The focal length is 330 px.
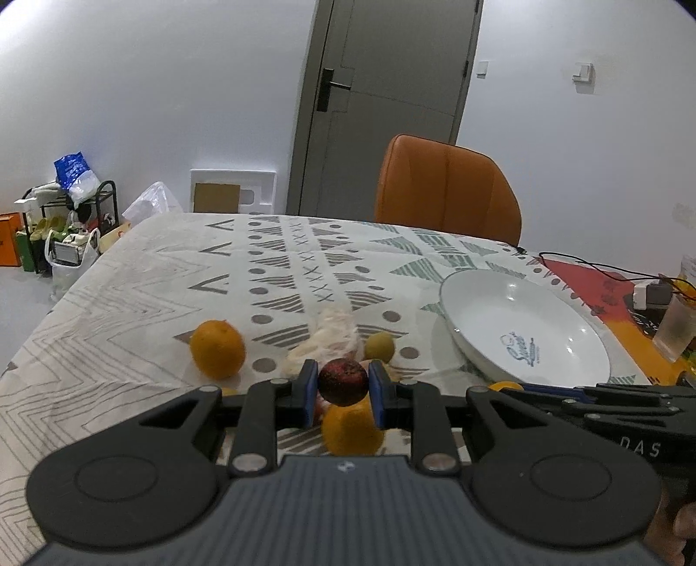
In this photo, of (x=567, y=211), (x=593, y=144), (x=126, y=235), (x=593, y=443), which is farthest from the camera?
(x=567, y=211)

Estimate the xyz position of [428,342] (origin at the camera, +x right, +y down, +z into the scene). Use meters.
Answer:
(0.078, 0.049, 0.294)

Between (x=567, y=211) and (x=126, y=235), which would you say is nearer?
(x=126, y=235)

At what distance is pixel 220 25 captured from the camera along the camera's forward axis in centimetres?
109.7

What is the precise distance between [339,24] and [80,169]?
1542 mm

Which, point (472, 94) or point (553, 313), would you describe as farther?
point (472, 94)

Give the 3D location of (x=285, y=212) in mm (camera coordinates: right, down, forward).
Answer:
(-323, -423, 1694)

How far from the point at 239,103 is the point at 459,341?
62.52 inches

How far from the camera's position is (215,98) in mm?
1310

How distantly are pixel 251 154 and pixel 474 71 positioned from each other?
4.311 ft

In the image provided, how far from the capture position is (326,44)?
125.9 centimetres

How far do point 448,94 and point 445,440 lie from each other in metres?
1.895

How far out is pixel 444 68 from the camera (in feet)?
4.613

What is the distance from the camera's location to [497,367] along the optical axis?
0.223m

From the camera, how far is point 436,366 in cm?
26.8

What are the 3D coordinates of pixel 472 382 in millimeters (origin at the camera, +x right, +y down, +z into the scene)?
(109, 78, 254)

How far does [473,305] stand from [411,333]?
9.2cm

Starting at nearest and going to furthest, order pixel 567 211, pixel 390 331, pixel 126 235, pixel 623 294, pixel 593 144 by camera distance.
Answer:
pixel 390 331, pixel 126 235, pixel 623 294, pixel 593 144, pixel 567 211

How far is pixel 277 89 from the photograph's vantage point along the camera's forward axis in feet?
4.442

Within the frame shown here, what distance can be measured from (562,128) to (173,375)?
1367 mm

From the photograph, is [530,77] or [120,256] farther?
[530,77]

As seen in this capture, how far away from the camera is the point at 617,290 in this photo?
56.2cm

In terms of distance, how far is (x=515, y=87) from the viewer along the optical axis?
3.666 ft
